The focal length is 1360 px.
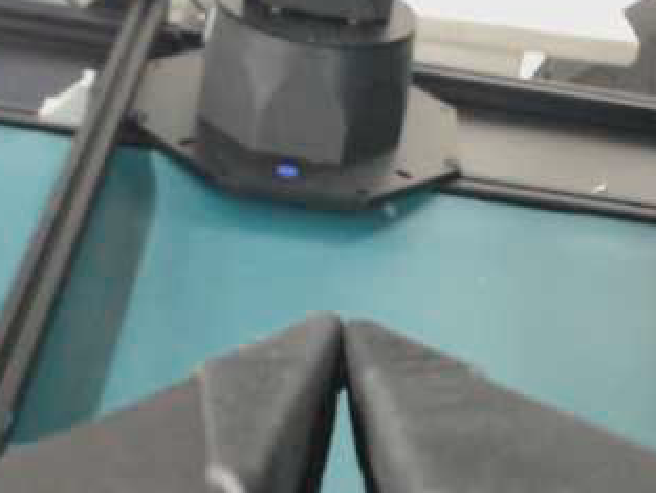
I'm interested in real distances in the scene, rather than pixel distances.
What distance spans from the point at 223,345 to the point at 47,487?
564 millimetres

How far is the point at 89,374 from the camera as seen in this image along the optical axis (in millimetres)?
618

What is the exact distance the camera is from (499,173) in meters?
0.879

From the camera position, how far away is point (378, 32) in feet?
2.703

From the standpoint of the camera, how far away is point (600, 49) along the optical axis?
135.7 centimetres

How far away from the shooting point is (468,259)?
77.6cm

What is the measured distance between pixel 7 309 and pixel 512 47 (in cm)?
85.3

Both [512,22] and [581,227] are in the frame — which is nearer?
[581,227]

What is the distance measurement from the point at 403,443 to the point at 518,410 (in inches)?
0.46

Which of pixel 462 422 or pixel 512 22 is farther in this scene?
pixel 512 22

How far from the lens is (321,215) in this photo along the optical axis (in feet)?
2.586

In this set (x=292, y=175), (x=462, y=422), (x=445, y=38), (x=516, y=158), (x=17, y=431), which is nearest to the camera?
(x=462, y=422)

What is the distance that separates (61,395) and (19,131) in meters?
0.250

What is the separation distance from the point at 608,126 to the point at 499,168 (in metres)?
0.135

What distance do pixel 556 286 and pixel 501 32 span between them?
2.038 feet

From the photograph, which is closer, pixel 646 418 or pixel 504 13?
pixel 646 418

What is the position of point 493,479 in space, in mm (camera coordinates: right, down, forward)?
(12, 17, 97)

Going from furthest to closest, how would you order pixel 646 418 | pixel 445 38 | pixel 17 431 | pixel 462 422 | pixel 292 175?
1. pixel 445 38
2. pixel 292 175
3. pixel 646 418
4. pixel 17 431
5. pixel 462 422

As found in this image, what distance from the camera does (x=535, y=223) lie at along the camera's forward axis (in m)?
0.828

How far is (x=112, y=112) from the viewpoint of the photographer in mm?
810

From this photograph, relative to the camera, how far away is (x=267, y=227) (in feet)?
2.506

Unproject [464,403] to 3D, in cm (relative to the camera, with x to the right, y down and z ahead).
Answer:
(1.2, 1.3, 11.5)

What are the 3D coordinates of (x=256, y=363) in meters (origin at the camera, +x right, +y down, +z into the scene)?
(-0.007, 0.011, 0.128)
